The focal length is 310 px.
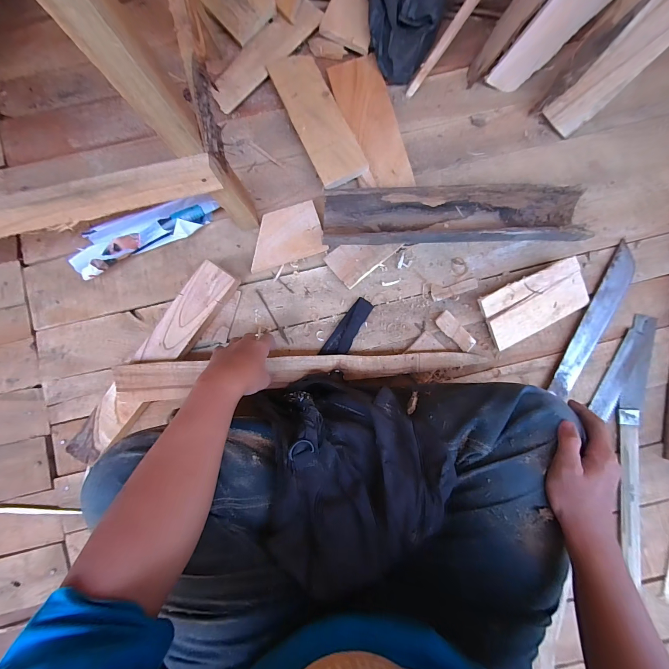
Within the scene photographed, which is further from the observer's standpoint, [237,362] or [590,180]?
[590,180]

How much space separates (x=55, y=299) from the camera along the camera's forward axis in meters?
0.548

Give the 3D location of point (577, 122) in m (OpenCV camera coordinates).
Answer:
(0.433, -0.379, 0.557)

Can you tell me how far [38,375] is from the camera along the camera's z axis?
21.25 inches

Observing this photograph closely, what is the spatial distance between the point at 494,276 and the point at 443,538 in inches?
16.68

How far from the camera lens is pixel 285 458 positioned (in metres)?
0.364

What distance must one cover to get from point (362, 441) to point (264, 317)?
0.278 metres

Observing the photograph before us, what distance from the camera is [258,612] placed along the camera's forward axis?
1.089ft

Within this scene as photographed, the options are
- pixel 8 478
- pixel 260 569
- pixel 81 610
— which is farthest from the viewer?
pixel 8 478

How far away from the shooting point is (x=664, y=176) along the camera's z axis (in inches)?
22.49

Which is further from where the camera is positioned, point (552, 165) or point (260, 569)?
point (552, 165)

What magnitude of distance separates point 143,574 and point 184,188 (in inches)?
15.96

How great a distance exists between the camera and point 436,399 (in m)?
0.430

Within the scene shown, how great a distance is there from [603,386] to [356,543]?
489mm

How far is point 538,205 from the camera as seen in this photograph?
529mm

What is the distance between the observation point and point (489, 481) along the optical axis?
35.7 cm

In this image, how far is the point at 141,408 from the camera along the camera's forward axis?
528 millimetres

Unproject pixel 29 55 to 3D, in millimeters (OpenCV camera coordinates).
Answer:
(-563, -515, 576)

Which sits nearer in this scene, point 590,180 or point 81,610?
point 81,610

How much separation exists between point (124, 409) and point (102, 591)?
0.321m

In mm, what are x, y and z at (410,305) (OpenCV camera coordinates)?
(135, -52, 553)

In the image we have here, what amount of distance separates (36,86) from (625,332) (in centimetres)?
114.7

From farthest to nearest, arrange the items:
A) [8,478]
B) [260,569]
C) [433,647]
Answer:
[8,478]
[260,569]
[433,647]
